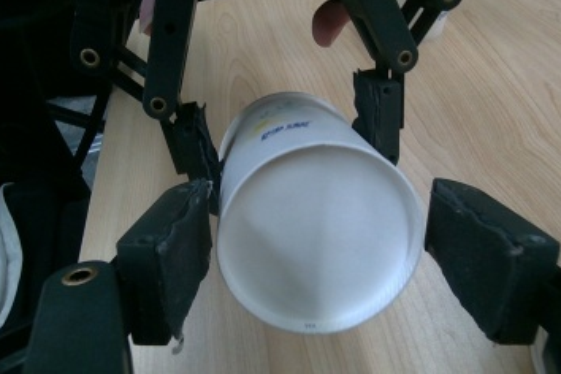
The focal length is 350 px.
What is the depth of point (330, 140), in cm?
8.2
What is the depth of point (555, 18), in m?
0.298
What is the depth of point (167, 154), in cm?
27.4
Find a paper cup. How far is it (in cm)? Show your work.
Pixel: (320, 230)
Endpoints: (221, 213), (422, 213)
Size in pixels = 422 - 221 = 201 px
True size ~ 5.0 cm
Depth = focal length * true size / size in pixels = 350 * 5.0 / 201 = 8.7 cm
